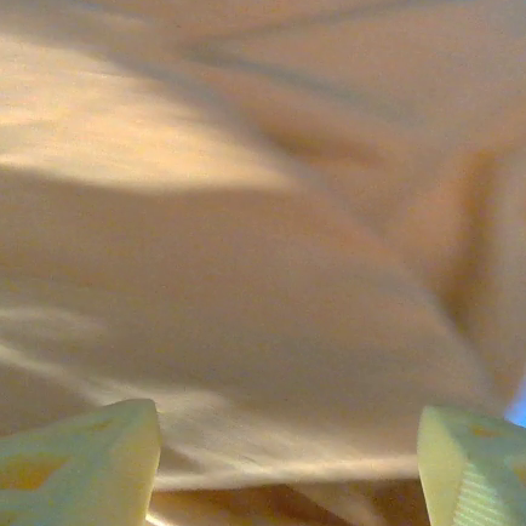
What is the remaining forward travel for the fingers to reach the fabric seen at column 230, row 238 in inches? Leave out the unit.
3.2

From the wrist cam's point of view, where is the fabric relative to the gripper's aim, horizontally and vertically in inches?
left by 0.8, then up by 0.1

